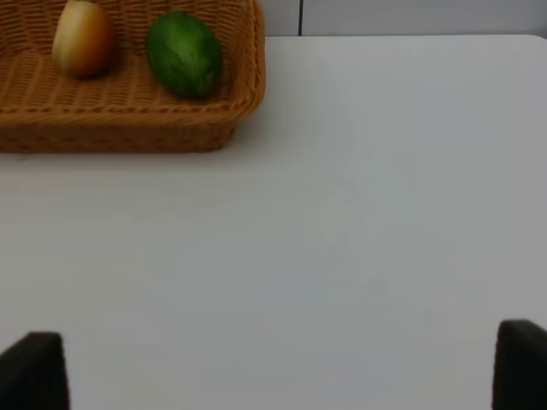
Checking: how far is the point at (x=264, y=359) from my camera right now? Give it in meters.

Estimated at 0.409 m.

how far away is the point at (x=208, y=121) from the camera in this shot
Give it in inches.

Maybe 19.2 in.

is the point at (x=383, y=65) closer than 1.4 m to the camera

yep

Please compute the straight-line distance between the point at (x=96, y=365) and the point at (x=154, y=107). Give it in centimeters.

My estimate is 20.6 cm.

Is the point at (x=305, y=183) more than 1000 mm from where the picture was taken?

nope

